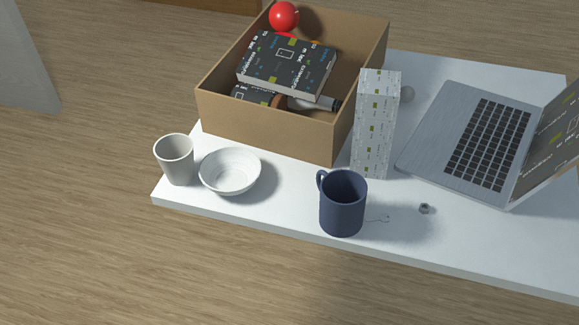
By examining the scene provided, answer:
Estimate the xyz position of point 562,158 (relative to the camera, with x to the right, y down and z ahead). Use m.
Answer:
(0.452, -0.006, 0.830)

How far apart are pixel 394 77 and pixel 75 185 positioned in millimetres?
1595

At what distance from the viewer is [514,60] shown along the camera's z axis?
2.58 meters

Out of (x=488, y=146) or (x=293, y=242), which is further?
(x=293, y=242)

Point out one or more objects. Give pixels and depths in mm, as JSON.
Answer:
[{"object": "cup", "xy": [173, 151], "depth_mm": 999}, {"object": "laptop", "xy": [493, 144], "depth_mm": 1040}, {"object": "nut", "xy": [424, 206], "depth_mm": 943}, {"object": "box", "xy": [375, 122], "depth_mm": 891}]

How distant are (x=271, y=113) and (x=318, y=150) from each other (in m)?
0.12

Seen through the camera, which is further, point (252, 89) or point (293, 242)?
point (293, 242)

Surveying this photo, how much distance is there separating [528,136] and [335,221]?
0.49 meters

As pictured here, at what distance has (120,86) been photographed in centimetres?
249.2

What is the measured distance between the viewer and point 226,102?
1.00 metres

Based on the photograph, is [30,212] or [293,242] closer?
[293,242]

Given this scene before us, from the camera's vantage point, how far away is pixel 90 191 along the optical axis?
2.02m

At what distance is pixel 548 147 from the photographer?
919 mm

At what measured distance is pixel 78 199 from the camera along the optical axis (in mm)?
1993

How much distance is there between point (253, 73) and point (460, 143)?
460 mm

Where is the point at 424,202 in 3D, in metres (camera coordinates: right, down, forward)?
(0.254, 0.076, 0.941)

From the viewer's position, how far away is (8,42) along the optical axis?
2083mm

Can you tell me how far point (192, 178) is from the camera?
1.00m
